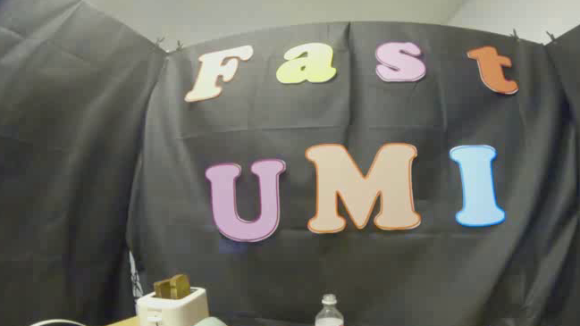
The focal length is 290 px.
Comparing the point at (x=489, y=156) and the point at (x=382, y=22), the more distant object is the point at (x=382, y=22).
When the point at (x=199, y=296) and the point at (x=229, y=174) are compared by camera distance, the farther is the point at (x=229, y=174).
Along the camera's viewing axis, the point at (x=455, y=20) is 42.6 inches out.
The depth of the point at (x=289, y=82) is 42.5 inches.
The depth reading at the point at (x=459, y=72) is 36.2 inches.
